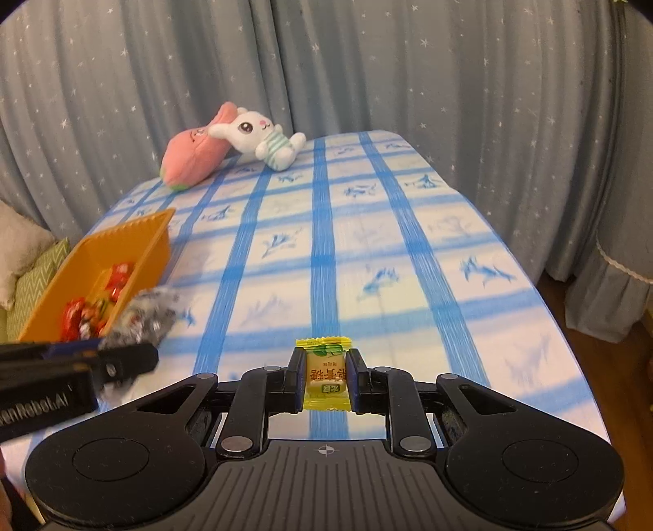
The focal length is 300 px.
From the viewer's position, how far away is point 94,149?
75.3 cm

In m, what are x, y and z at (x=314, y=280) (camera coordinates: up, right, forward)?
(0.003, -0.013, 0.345)

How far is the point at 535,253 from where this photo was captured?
1.051 meters

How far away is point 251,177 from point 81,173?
2.456ft

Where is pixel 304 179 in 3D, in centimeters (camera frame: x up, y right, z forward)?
(19.7, -4.2, 56.0)

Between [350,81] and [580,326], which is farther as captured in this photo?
[580,326]

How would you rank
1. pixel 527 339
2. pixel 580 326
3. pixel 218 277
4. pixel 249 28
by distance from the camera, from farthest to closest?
pixel 580 326 > pixel 249 28 > pixel 218 277 > pixel 527 339

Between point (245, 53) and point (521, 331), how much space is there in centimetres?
83.2

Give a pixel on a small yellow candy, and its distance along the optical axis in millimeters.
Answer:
[324, 373], 133 millimeters

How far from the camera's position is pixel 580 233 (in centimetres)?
99.0

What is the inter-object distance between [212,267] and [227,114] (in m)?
0.379

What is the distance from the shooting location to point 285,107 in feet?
2.469

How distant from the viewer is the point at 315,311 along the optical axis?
1.015 feet

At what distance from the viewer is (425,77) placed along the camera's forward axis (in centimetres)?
70.0

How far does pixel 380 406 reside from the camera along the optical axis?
0.300ft

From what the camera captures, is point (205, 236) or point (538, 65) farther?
point (538, 65)

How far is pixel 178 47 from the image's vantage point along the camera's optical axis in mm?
606

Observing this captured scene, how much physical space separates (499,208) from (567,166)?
340 millimetres
